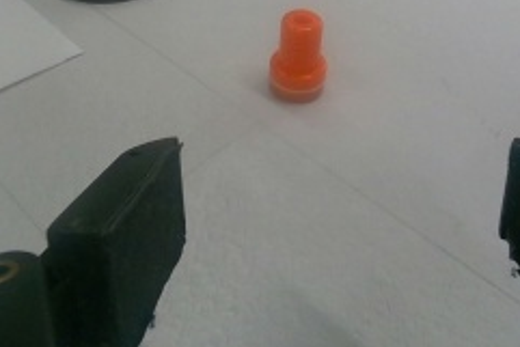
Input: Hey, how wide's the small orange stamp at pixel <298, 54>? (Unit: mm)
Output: 24 millimetres
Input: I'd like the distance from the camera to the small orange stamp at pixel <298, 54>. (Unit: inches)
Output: 7.8 inches
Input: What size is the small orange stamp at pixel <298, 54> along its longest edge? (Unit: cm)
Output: 4.0 centimetres
